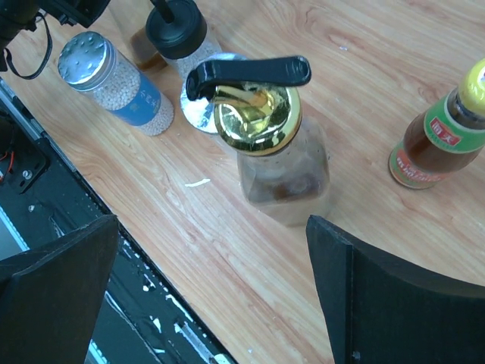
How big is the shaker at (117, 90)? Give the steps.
True size: about 15.0 cm
Edge pixels: (68, 42), (160, 132)
Apparent size = sqrt((160 - 68)^2 + (132 - 42)^2) = 129 px
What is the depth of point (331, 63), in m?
0.393
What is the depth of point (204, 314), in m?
0.378
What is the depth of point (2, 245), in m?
0.482
